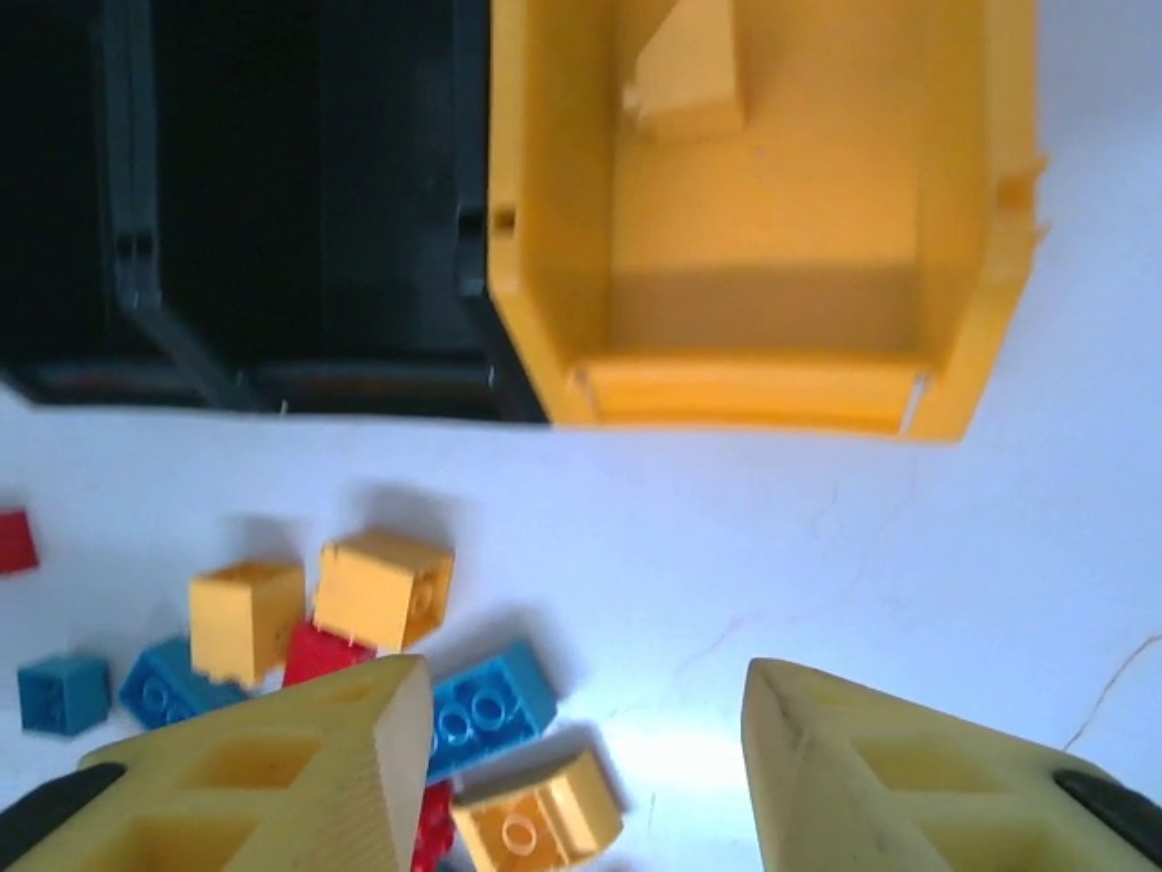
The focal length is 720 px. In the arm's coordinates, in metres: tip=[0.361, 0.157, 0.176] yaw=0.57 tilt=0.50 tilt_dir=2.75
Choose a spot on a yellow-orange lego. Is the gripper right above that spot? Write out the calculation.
Yellow-orange lego: at (554, 816)
Where the gripper would land: (725, 507)
Error right in the picture ≈ -0.057 m
Error up in the picture ≈ -0.112 m
Picture right, in the arm's axes = (cos(yaw), sin(yaw)) = (cos(0.57), sin(0.57)) = (0.842, 0.540)
Picture up, in the arm's axes = (-sin(yaw), cos(yaw)) = (-0.540, 0.842)
Move = error right × picture right + error up × picture up = -0.057 × (0.842, 0.540) + (-0.112) × (-0.540, 0.842) = (0.012, -0.125) m
Goal = tip + move = (0.361, 0.157) + (0.012, -0.125) = (0.373, 0.032) m
Distance to move = √(0.012² + (-0.125)²) = 0.126 m
Lined up (within 0.02 m)? 0.126 ≥ 0.02, so no
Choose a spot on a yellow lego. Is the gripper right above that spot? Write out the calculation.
Yellow lego: at (385, 582)
Where the gripper would land: (725, 507)
Error right in the picture ≈ -0.117 m
Error up in the picture ≈ -0.028 m
Picture right, in the arm's axes = (cos(yaw), sin(yaw)) = (cos(0.57), sin(0.57)) = (0.842, 0.540)
Picture up, in the arm's axes = (-sin(yaw), cos(yaw)) = (-0.540, 0.842)
Move = error right × picture right + error up × picture up = -0.117 × (0.842, 0.540) + (-0.028) × (-0.540, 0.842) = (-0.083, -0.087) m
Goal = tip + move = (0.361, 0.157) + (-0.083, -0.087) = (0.278, 0.070) m
Distance to move = √((-0.083)² + (-0.087)²) = 0.120 m
Lined up (within 0.02 m)? 0.120 ≥ 0.02, so no
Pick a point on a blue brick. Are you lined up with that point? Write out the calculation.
Blue brick: at (494, 707)
Where the gripper would land: (725, 507)
Error right in the picture ≈ -0.080 m
Error up in the picture ≈ -0.076 m
Picture right, in the arm's axes = (cos(yaw), sin(yaw)) = (cos(0.57), sin(0.57)) = (0.842, 0.540)
Picture up, in the arm's axes = (-sin(yaw), cos(yaw)) = (-0.540, 0.842)
Move = error right × picture right + error up × picture up = -0.080 × (0.842, 0.540) + (-0.076) × (-0.540, 0.842) = (-0.026, -0.107) m
Goal = tip + move = (0.361, 0.157) + (-0.026, -0.107) = (0.335, 0.050) m
Distance to move = √((-0.026)² + (-0.107)²) = 0.110 m
Lined up (within 0.02 m)? 0.110 ≥ 0.02, so no
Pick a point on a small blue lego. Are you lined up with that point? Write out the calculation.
Small blue lego: at (62, 689)
Where the gripper would land: (725, 507)
Error right in the picture ≈ -0.303 m
Error up in the picture ≈ -0.100 m
Picture right, in the arm's axes = (cos(yaw), sin(yaw)) = (cos(0.57), sin(0.57)) = (0.842, 0.540)
Picture up, in the arm's axes = (-sin(yaw), cos(yaw)) = (-0.540, 0.842)
Move = error right × picture right + error up × picture up = -0.303 × (0.842, 0.540) + (-0.100) × (-0.540, 0.842) = (-0.201, -0.248) m
Goal = tip + move = (0.361, 0.157) + (-0.201, -0.248) = (0.160, -0.091) m
Distance to move = √((-0.201)² + (-0.248)²) = 0.319 m
Lined up (within 0.02 m)? 0.319 ≥ 0.02, so no
